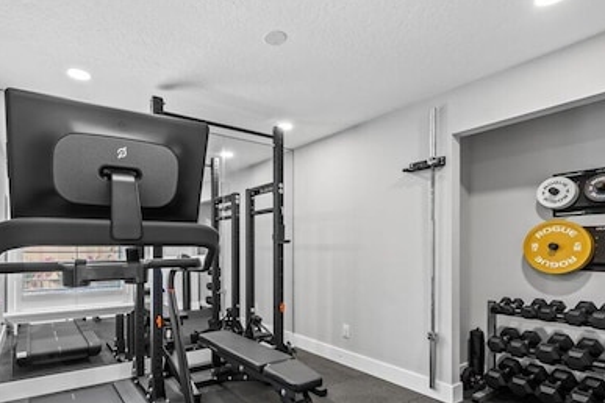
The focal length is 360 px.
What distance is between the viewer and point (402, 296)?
356cm

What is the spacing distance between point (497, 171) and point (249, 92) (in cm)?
239

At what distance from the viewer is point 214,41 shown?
2.54 meters

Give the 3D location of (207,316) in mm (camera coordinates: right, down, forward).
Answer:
(-1285, 1540, 4423)

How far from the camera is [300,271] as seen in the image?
475cm

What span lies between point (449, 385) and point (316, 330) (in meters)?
1.73

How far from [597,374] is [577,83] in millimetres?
2112

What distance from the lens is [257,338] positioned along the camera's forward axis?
3.40 m

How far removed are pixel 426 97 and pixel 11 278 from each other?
5201 millimetres

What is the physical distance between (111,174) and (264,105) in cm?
266

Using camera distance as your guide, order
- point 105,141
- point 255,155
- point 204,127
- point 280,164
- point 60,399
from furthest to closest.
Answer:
1. point 255,155
2. point 280,164
3. point 60,399
4. point 204,127
5. point 105,141

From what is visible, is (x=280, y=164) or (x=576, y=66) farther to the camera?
(x=280, y=164)

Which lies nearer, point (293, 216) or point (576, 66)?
point (576, 66)

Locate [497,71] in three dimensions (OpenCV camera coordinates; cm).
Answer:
(145, -95, 315)

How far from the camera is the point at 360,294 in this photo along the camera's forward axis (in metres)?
3.96

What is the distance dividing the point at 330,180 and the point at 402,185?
103 centimetres

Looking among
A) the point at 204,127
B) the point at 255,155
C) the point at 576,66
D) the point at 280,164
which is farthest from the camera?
the point at 255,155

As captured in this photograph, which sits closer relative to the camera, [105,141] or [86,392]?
[105,141]

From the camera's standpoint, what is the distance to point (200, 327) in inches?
152

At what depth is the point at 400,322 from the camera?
3520mm

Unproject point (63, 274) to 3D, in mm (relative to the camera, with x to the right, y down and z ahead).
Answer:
(-852, 260, 1141)

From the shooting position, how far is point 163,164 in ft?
4.05

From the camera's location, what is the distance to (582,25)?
8.62ft
